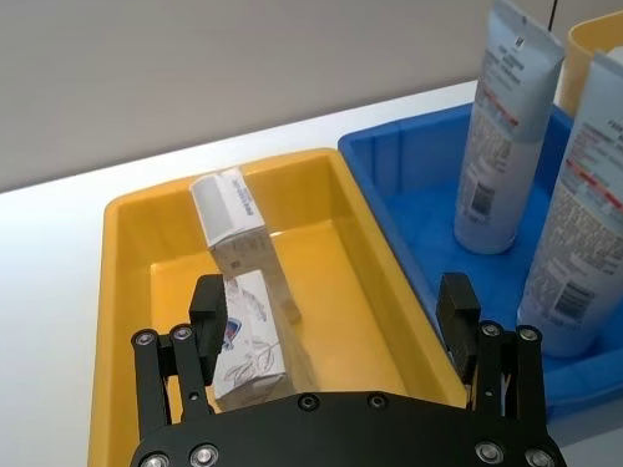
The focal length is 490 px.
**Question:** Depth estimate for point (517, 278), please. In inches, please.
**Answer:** 14.4 in or so.

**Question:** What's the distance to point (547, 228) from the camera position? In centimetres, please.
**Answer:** 28.3 cm, roughly.

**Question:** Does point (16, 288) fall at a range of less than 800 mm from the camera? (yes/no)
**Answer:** Yes

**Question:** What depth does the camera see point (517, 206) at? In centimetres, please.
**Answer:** Depth: 34.3 cm.

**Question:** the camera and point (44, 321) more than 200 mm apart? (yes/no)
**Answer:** Yes

